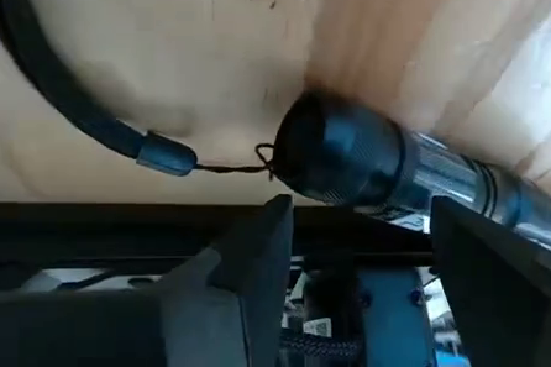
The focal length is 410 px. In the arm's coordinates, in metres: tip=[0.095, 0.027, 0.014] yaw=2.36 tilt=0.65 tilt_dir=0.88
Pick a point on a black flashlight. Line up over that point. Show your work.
Black flashlight: at (408, 179)
Where the gripper would land: (371, 214)
Error right in the picture ≈ 0.010 m
Error up in the picture ≈ 0.010 m
Picture right, in the arm's axes = (cos(yaw), sin(yaw)) = (cos(2.36), sin(2.36)) = (-0.710, 0.704)
Picture up, in the arm's axes = (-sin(yaw), cos(yaw)) = (-0.704, -0.710)
Move = error right * picture right + error up * picture up = 0.010 * (-0.710, 0.704) + 0.010 * (-0.704, -0.710) = (-0.014, 0.000) m
New position = tip + move = (0.095, 0.027) + (-0.014, 0.000) = (0.081, 0.027) m
Length of the move = sqrt((-0.014)^2 + 0.000^2) = 0.014 m
Lined up already (within 0.02 m)? 0.014 < 0.02, so yes
